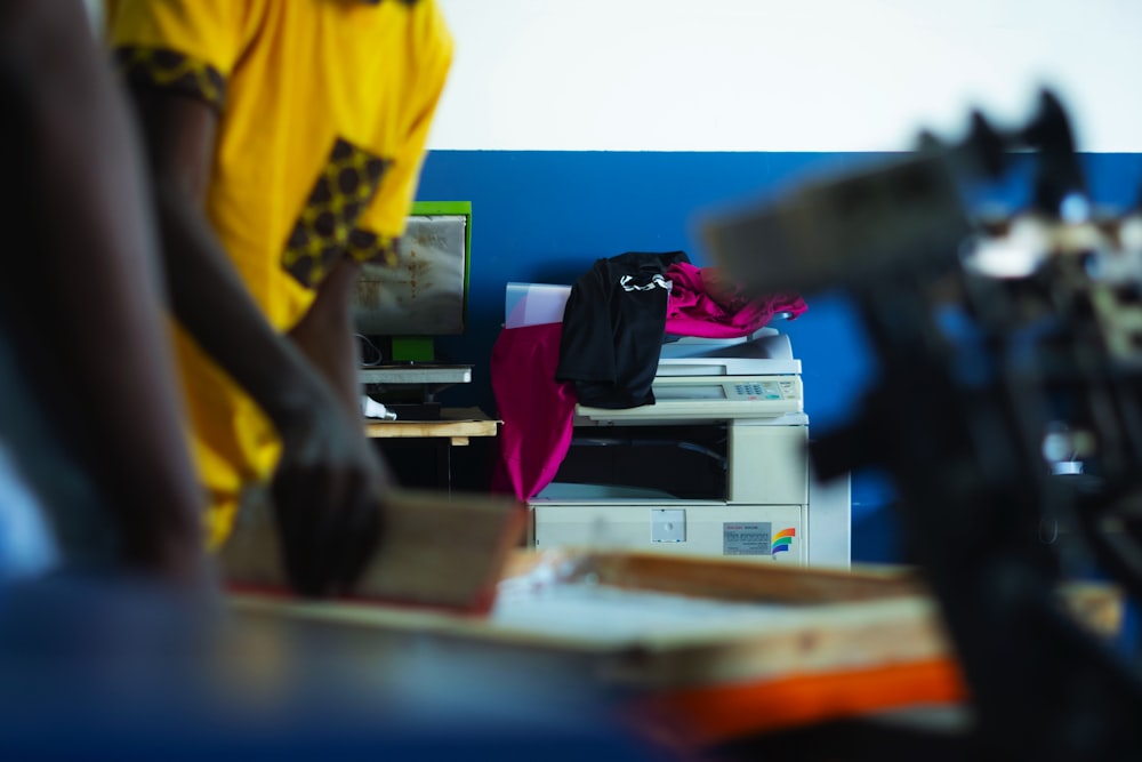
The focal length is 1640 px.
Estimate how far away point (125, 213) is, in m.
1.012
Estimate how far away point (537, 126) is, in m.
3.737
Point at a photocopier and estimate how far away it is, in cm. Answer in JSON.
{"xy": [700, 465], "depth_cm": 326.4}
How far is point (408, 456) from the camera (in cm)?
362.5
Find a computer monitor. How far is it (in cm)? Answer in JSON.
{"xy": [419, 282], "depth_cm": 330.1}
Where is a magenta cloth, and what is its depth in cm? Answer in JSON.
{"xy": [530, 408], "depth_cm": 326.4}
